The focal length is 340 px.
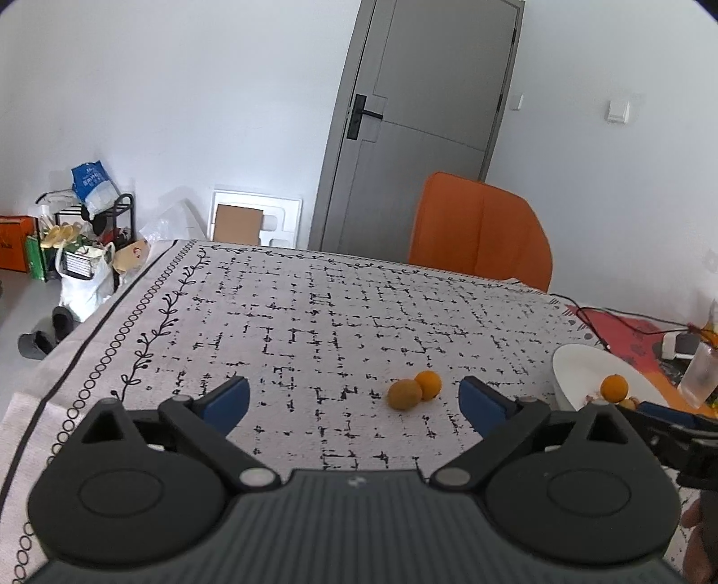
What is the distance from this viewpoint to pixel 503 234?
84.9 cm

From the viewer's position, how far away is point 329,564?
38 millimetres

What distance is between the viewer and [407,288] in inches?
18.36

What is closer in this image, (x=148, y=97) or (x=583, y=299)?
(x=583, y=299)

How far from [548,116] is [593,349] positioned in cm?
134.0

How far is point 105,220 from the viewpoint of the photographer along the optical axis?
1346mm

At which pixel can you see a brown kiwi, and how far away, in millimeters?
[404,394], 256 millimeters

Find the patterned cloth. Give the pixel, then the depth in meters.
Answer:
(148, 324), 0.276 meters

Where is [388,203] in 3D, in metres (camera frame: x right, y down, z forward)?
(0.166, -0.508, 1.700)

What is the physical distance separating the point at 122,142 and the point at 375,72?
53.61 inches

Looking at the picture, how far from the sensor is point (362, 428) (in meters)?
0.24

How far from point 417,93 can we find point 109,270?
1721 millimetres

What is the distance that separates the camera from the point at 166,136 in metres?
1.34

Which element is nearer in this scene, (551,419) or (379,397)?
(551,419)

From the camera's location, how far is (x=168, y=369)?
232 mm

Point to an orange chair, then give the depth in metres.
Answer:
[480, 234], 0.846 metres

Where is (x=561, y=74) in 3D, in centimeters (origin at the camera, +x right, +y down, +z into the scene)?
(92.1, -101.4, 102.8)

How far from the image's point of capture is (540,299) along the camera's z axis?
1.803 feet

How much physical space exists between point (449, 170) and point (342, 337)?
160.4 cm

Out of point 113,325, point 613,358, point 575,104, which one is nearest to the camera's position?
point 113,325

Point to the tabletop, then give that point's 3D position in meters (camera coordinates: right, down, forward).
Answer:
[313, 314], at (-0.046, 0.016, 0.356)

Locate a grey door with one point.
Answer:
(417, 134)
